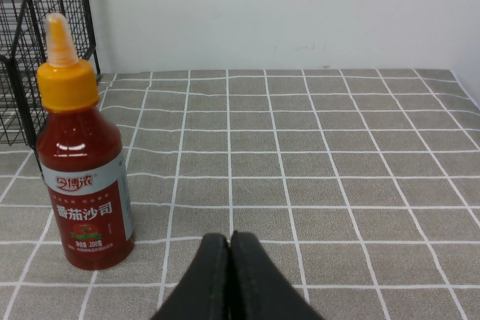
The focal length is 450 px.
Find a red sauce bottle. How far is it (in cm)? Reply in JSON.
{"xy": [80, 157], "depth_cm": 27.3}
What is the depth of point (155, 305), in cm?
30.1
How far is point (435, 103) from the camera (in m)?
0.525
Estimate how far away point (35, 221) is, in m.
0.364
